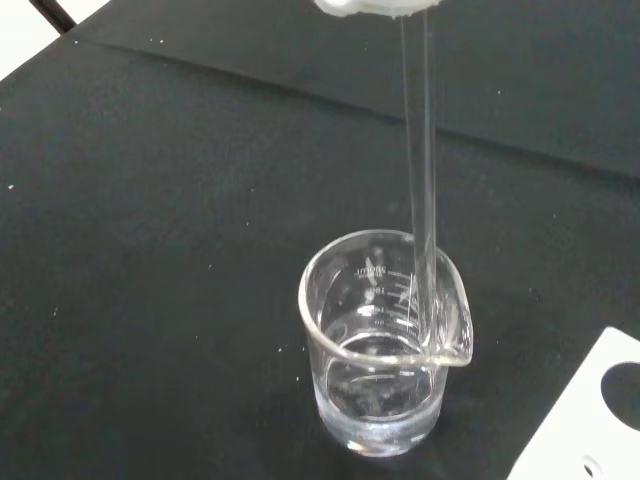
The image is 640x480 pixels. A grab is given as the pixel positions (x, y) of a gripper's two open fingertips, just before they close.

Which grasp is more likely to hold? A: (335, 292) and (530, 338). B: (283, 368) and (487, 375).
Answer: B

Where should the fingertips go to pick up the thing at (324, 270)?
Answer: [[280, 337], [482, 322]]

